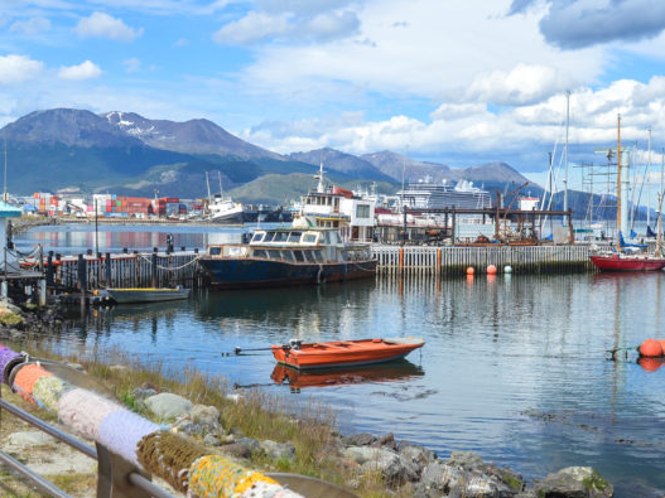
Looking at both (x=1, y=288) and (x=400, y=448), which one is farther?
(x=1, y=288)

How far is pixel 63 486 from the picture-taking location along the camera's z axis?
7.75 metres

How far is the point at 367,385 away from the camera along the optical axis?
1063 inches

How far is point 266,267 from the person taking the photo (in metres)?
57.5

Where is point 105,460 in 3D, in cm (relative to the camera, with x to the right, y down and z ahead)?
(-63, 59, 252)

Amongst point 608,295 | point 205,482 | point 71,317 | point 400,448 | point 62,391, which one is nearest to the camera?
point 205,482

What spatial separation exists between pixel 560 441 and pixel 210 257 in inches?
1499

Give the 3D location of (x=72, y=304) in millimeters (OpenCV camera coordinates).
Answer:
(-12604, 2727, 44681)

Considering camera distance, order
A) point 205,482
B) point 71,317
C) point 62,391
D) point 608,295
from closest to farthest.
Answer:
point 205,482
point 62,391
point 71,317
point 608,295

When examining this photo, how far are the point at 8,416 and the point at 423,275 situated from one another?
62050 millimetres

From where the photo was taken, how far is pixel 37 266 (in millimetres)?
44384

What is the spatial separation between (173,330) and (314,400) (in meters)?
16.6

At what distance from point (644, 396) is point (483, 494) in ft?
44.7

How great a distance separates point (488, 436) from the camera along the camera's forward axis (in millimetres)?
20424

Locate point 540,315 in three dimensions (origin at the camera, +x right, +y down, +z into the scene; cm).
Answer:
(1110, 357, 4687)

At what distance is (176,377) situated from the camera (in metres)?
21.4

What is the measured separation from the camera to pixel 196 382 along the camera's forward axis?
19807mm

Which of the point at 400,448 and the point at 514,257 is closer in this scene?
the point at 400,448

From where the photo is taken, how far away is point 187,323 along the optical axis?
42.2 meters

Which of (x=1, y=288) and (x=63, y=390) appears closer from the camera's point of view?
(x=63, y=390)

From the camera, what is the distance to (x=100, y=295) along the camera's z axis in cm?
4554

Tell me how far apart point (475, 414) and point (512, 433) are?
239 cm

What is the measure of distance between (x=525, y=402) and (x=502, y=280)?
47.3 m
